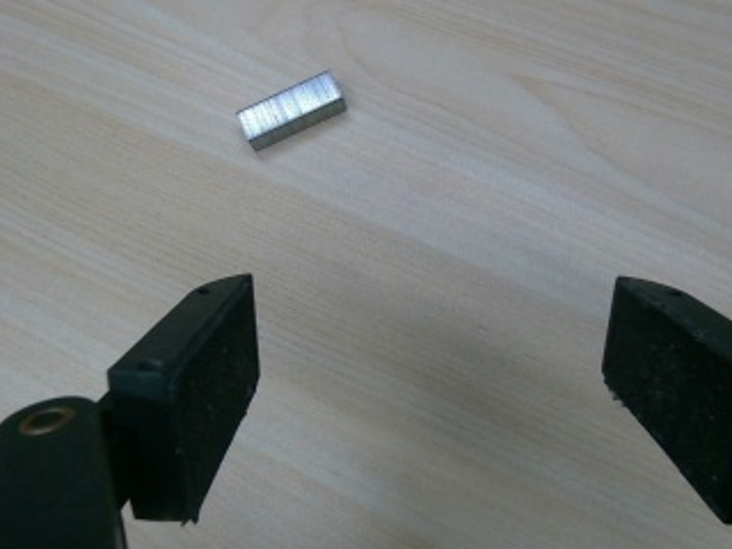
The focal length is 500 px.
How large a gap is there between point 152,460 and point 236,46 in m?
0.163

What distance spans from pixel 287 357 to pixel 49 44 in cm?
15.6

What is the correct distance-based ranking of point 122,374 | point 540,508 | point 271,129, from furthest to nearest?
1. point 271,129
2. point 540,508
3. point 122,374

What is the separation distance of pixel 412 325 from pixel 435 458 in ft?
0.132

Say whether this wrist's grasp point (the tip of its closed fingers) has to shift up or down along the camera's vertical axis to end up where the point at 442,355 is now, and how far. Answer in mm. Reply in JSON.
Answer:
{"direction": "down", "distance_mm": 19}

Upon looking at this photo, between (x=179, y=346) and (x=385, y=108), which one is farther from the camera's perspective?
(x=385, y=108)

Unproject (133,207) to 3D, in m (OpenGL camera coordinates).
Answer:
(-0.081, 0.024, -0.177)

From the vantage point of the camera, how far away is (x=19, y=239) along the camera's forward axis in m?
0.179

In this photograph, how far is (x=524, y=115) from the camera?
169mm

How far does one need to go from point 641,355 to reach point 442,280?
0.080m

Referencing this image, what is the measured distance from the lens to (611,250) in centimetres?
15.6

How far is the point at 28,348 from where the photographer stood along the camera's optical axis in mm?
170

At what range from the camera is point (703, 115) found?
0.532 feet

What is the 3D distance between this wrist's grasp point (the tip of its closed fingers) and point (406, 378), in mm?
49

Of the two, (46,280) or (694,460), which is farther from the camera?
(46,280)

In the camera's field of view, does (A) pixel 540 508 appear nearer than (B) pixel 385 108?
Yes

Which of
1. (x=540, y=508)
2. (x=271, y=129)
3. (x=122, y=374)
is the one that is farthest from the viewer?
(x=271, y=129)

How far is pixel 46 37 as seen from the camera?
19.8 centimetres

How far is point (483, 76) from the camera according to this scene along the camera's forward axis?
0.174 meters

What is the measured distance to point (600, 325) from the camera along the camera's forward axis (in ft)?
0.496

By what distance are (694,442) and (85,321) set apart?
173 millimetres

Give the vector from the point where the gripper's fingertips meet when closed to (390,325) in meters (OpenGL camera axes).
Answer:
(-0.006, -0.010, -0.046)

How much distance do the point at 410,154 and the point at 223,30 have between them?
8.9 centimetres

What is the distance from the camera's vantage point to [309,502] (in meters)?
0.149

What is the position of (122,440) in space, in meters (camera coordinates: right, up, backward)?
(-0.033, -0.022, -0.068)

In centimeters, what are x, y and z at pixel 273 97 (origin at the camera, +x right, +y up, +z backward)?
(-3.1, 6.0, -17.1)

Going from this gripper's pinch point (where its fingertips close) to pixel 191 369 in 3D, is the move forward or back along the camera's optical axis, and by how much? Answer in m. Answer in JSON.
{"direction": "back", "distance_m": 0.041}
